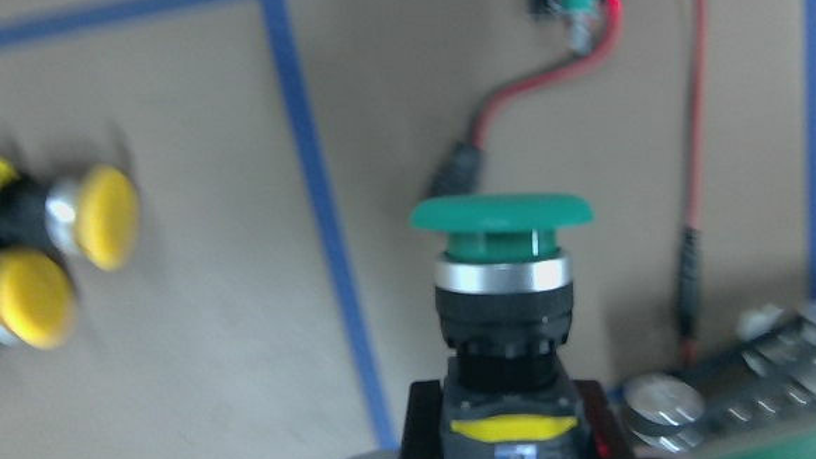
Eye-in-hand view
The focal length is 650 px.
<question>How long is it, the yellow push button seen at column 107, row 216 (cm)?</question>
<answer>4.4 cm.</answer>
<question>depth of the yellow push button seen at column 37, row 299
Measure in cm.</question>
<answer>27.3 cm.</answer>
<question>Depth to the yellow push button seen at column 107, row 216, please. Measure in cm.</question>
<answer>27.8 cm.</answer>
